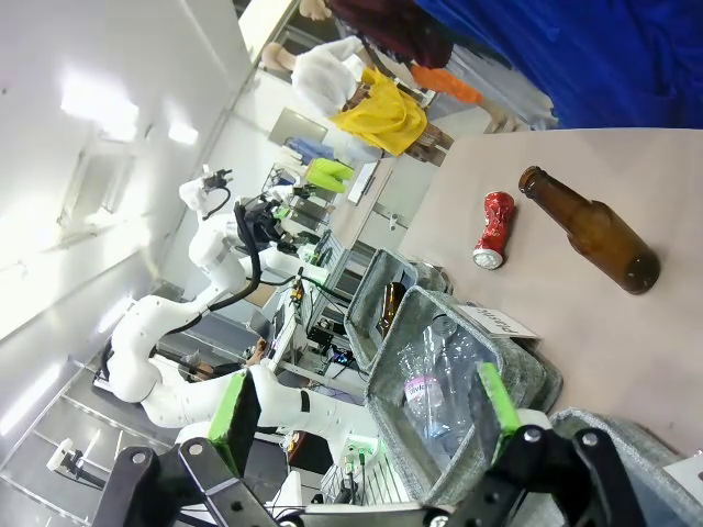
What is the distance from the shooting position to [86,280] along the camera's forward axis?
128.12 inches

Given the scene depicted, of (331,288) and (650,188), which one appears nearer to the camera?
(650,188)

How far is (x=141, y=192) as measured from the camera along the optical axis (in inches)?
149.58

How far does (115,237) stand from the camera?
11.856 feet

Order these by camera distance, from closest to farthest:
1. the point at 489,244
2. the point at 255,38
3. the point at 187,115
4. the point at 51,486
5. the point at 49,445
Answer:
the point at 489,244
the point at 51,486
the point at 49,445
the point at 187,115
the point at 255,38

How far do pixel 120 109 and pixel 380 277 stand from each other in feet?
9.64

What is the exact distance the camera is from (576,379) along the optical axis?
38.5 cm

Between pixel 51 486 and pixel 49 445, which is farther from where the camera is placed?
pixel 49 445

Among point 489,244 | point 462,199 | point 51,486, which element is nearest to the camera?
point 489,244

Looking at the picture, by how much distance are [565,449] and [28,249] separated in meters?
3.19

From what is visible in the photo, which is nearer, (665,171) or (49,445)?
(665,171)

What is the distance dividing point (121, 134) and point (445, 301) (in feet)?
11.14

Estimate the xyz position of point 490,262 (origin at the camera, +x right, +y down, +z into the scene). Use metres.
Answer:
(0.223, -0.015, 0.618)

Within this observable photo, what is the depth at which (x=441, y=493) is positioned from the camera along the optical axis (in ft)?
1.32

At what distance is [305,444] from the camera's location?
209.4 cm

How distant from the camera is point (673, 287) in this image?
0.30m

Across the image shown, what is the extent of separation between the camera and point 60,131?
2.07 m

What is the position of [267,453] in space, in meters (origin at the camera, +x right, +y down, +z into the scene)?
(-0.818, 1.742, 3.494)

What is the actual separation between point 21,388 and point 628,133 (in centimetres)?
402.3

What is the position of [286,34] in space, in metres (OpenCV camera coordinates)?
(-1.099, -3.929, 5.701)

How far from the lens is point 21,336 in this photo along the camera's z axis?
7.758 ft

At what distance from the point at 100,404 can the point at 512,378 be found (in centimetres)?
421.8

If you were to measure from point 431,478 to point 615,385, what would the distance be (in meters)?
0.27
